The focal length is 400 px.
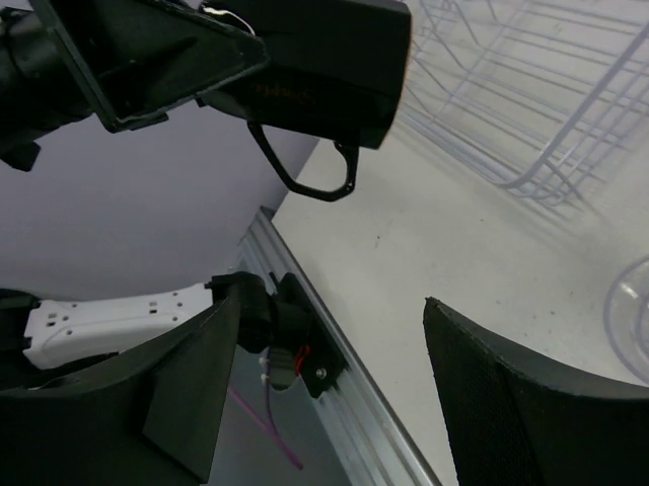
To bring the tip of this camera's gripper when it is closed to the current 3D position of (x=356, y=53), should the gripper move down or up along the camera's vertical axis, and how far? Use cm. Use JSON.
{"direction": "up", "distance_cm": 11.5}

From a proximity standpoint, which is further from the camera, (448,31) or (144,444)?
(448,31)

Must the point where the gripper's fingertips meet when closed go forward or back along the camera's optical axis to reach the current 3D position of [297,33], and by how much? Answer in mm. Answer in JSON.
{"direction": "forward", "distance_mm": 42}

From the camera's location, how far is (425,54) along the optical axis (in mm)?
551

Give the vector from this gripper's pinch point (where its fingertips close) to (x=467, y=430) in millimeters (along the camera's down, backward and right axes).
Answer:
(28, 49, 36)

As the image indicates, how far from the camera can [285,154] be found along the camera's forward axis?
2.409ft

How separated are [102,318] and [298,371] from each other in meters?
0.247

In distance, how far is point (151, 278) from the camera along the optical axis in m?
0.768

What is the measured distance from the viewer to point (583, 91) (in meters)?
0.369

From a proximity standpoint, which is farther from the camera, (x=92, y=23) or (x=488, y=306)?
(x=488, y=306)

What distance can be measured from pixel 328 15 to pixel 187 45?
69mm

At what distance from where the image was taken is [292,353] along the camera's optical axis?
0.548 m

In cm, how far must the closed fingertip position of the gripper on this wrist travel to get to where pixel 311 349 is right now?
39.8

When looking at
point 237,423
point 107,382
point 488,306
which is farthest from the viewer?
point 237,423

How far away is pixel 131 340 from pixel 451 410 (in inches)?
16.54

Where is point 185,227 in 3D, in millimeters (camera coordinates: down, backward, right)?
(-41, -739, -274)

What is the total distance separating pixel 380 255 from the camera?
505 mm

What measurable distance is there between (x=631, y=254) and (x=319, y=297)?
37.0 cm

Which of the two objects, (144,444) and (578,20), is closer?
(144,444)

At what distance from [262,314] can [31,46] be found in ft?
1.090

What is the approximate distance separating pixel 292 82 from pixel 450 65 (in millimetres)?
386

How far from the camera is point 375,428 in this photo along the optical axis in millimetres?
431

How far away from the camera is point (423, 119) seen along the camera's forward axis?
51.7cm

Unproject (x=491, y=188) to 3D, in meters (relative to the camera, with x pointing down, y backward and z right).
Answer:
(-0.063, -0.413, 0.165)

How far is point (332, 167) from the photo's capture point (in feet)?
2.105

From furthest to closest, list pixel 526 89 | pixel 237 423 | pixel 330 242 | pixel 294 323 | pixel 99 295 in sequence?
pixel 99 295, pixel 237 423, pixel 330 242, pixel 294 323, pixel 526 89

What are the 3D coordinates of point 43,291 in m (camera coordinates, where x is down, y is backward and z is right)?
(0.073, -0.691, -0.508)
